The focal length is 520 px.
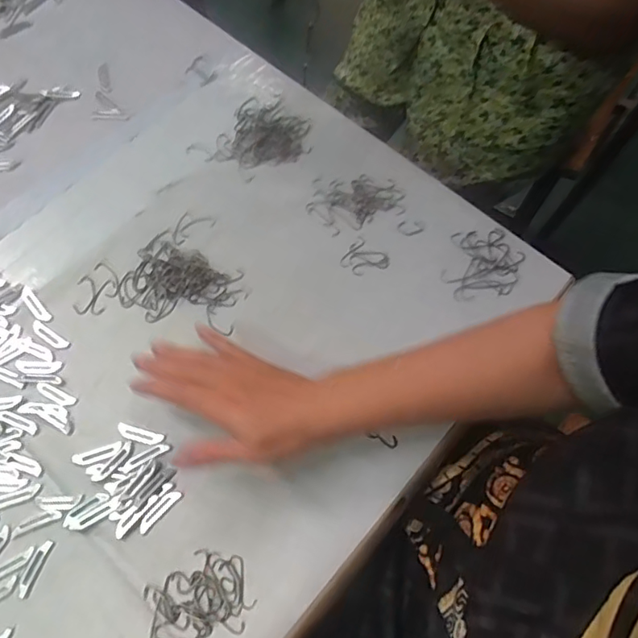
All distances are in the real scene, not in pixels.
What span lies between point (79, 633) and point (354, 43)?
84.3 cm

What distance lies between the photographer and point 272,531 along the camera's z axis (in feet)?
1.377

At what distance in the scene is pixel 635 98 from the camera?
3.729 ft

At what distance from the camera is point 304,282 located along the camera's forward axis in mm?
512

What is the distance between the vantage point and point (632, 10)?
1.717 ft

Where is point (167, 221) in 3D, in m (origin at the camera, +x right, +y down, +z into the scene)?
(-0.153, -0.099, 0.524)

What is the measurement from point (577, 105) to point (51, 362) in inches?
26.33

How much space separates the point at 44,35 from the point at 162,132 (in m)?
0.231

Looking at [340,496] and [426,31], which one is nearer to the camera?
[340,496]

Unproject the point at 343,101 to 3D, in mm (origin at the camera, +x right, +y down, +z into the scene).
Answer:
(42, -371, 884)

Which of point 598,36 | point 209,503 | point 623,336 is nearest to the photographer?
point 623,336

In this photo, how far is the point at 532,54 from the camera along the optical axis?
608 millimetres

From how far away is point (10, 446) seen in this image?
439 millimetres

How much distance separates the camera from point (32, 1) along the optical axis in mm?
646

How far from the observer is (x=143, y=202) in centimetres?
53.0

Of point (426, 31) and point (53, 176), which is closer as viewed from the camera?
point (53, 176)

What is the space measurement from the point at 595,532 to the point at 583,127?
0.638 metres

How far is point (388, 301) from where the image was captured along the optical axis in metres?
0.502

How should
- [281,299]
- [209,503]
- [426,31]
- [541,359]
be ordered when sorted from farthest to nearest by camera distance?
[426,31] > [281,299] > [209,503] > [541,359]

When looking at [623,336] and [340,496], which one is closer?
[623,336]

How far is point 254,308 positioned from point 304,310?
0.155 feet

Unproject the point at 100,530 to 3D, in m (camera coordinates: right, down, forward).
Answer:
(-0.176, 0.170, 0.416)

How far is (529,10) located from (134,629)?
0.684m
